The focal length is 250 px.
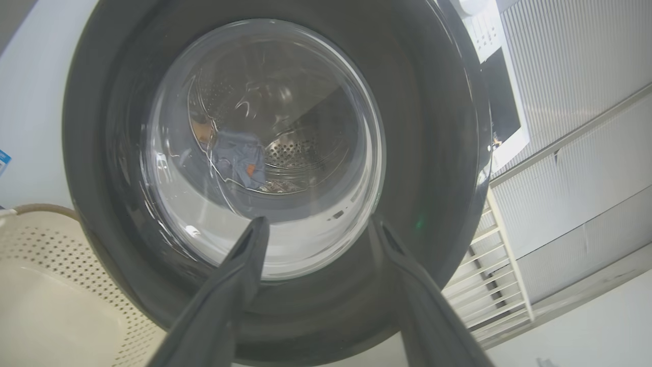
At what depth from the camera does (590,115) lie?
3.794 ft

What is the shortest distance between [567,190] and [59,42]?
6.486ft

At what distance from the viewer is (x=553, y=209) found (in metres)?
1.387

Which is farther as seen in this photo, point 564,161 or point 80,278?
point 564,161

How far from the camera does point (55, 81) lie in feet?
0.942

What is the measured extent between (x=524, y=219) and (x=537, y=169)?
1.061 ft

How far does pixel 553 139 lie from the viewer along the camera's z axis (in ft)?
3.983

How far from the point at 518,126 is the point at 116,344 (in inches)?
31.38

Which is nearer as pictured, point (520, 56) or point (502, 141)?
point (502, 141)

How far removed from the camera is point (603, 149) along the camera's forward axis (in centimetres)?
122.0

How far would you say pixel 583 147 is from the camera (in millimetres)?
1221

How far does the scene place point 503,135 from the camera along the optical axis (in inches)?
16.16

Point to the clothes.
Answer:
(236, 158)

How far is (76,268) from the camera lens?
394 millimetres

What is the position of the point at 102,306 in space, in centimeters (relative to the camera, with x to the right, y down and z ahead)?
(-40.3, 23.0, 42.6)

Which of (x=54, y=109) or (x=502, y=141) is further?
(x=502, y=141)

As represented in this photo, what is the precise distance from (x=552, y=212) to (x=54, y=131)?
2.015m

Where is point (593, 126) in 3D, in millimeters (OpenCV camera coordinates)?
(1344, -263, 1178)
